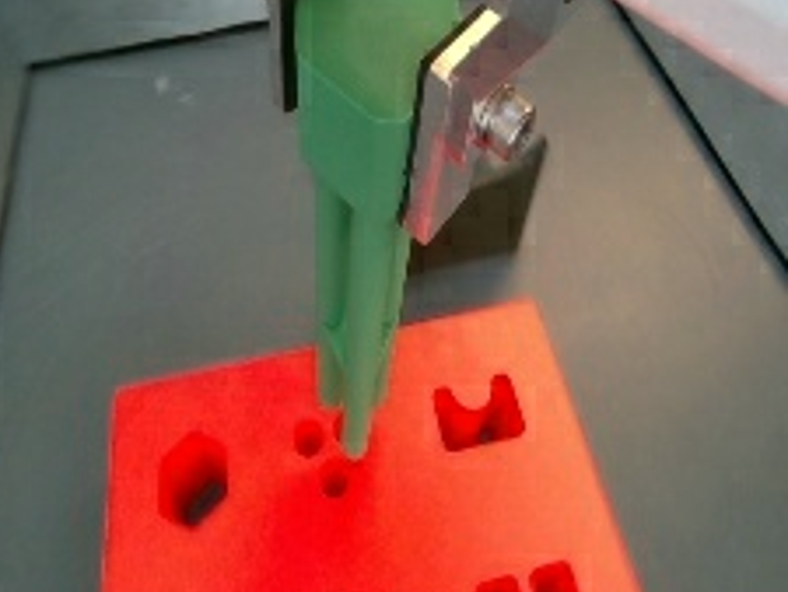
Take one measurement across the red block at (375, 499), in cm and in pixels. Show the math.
Physical size: about 23.0 cm
Edges: (110, 499), (604, 499)
Apparent size = 604 - 110 = 494 px
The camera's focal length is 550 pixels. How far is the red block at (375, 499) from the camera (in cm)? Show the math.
Distance from the camera = focal length * physical size / apparent size = 550 * 23.0 / 494 = 25.6 cm
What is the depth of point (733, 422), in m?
0.32
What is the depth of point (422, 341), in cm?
29.2
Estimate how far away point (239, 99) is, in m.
0.46
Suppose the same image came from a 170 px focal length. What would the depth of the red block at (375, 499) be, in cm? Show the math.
Distance from the camera = focal length * physical size / apparent size = 170 * 23.0 / 494 = 7.9 cm
